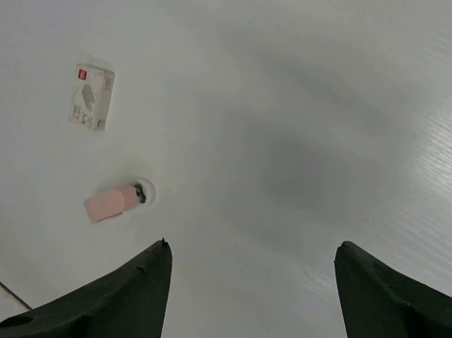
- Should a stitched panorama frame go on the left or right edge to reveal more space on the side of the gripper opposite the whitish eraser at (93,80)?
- Right
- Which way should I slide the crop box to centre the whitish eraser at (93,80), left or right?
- Left
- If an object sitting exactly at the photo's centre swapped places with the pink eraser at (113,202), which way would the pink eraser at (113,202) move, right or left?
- Right
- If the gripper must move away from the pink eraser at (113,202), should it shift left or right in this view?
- Right
